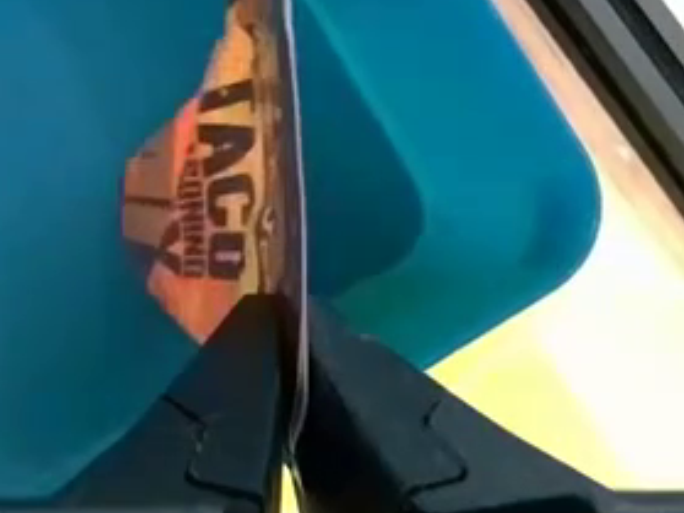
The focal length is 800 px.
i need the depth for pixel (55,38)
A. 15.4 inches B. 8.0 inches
B. 8.0 inches

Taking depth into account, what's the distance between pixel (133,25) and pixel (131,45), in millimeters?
5 millimeters

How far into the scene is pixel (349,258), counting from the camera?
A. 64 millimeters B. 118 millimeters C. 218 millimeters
C. 218 millimeters

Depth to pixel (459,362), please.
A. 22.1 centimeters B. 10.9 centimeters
A. 22.1 centimeters

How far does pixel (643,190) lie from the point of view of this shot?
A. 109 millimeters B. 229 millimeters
B. 229 millimeters

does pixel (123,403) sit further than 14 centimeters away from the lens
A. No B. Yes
B. Yes

